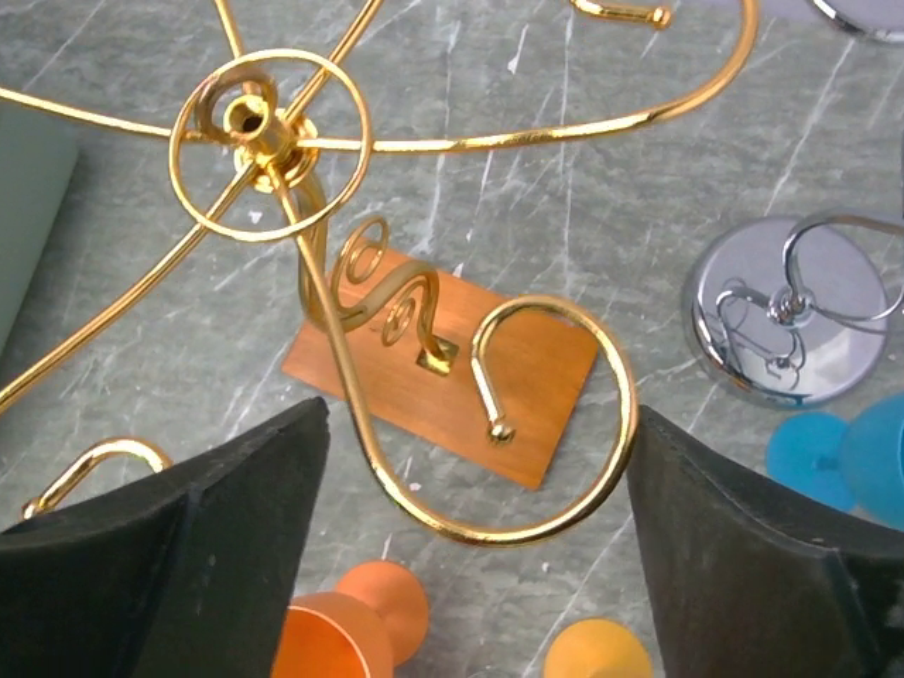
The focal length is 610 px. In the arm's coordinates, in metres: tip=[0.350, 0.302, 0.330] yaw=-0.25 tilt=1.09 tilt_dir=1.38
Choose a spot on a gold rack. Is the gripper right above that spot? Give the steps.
Gold rack: pixel (270, 134)
Going straight down, the gripper lands at: (532, 452)
Error right in the picture ~ -0.050 m
Error up in the picture ~ 0.069 m
Picture right, in the arm's axes = (cos(yaw), sin(yaw)) = (cos(-0.25), sin(-0.25)) = (0.969, -0.247)
Picture up, in the arm's axes = (-sin(yaw), cos(yaw)) = (0.247, 0.969)
Move = error right * picture right + error up * picture up = -0.050 * (0.969, -0.247) + 0.069 * (0.247, 0.969) = (-0.031, 0.079) m
New position = tip + move = (0.350, 0.302) + (-0.031, 0.079) = (0.319, 0.381) m
Distance to move = sqrt((-0.031)**2 + 0.079**2) = 0.085 m
Lined up (within 0.02 m)? 0.085 >= 0.02, so no
